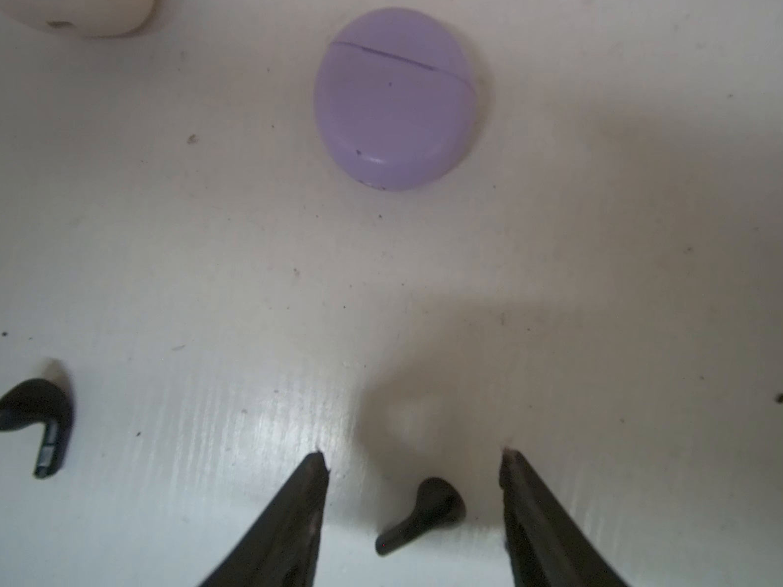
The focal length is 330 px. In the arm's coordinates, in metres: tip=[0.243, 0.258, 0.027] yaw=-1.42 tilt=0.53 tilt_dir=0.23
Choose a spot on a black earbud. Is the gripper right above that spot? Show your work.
Black earbud: at (421, 512)
Spot straight below the gripper: (411, 442)
Offset right in the image ~ 0.003 m
Offset up in the image ~ -0.018 m
Image right, in the arm's axes = (cos(yaw), sin(yaw)) = (cos(-1.42), sin(-1.42)) = (0.150, -0.989)
Image up, in the arm's axes = (-sin(yaw), cos(yaw)) = (0.989, 0.150)
Move = offset right * image right + offset up * image up = 0.003 * (0.150, -0.989) + (-0.018) * (0.989, 0.150) = (-0.017, -0.006) m
Target = tip + move = (0.243, 0.258) + (-0.017, -0.006) = (0.226, 0.252) m
Distance to move = sqrt((-0.017)**2 + (-0.006)**2) = 0.018 m
Lined up (within 0.02 m)? 0.018 < 0.02, so yes
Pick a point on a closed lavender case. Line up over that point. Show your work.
Closed lavender case: at (391, 96)
Spot straight below the gripper: (411, 442)
Offset right in the image ~ -0.004 m
Offset up in the image ~ 0.099 m
Image right, in the arm's axes = (cos(yaw), sin(yaw)) = (cos(-1.42), sin(-1.42)) = (0.150, -0.989)
Image up, in the arm's axes = (-sin(yaw), cos(yaw)) = (0.989, 0.150)
Move = offset right * image right + offset up * image up = -0.004 * (0.150, -0.989) + 0.099 * (0.989, 0.150) = (0.097, 0.019) m
Target = tip + move = (0.243, 0.258) + (0.097, 0.019) = (0.340, 0.277) m
Distance to move = sqrt(0.097**2 + 0.019**2) = 0.099 m
Lined up already (within 0.02 m)? 0.099 >= 0.02, so no
